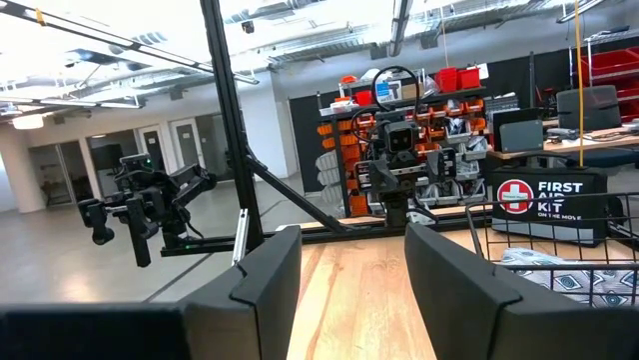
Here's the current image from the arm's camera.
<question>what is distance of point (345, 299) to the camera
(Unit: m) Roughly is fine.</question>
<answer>0.5</answer>
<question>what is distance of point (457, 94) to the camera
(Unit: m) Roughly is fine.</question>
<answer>2.1</answer>
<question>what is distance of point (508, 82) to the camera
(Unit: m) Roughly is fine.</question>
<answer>4.5</answer>
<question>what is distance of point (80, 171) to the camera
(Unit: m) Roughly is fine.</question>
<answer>5.1</answer>
